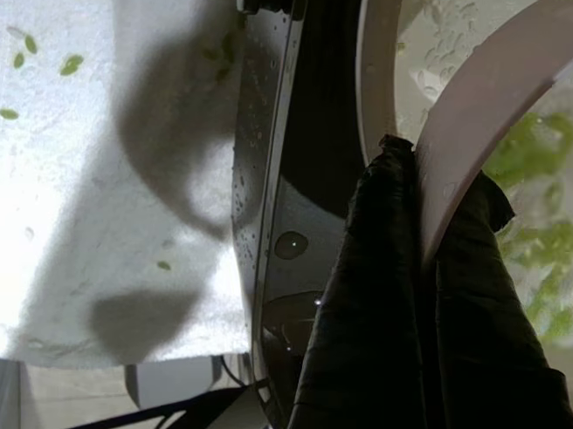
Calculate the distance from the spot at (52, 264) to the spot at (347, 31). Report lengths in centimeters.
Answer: 27.1 centimeters
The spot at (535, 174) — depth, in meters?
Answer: 0.158 meters
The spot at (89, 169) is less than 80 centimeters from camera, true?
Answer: Yes
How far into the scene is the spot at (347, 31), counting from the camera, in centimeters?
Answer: 15.4 centimeters
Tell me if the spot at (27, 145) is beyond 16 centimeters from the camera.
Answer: Yes
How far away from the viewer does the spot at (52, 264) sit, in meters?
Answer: 0.362 meters
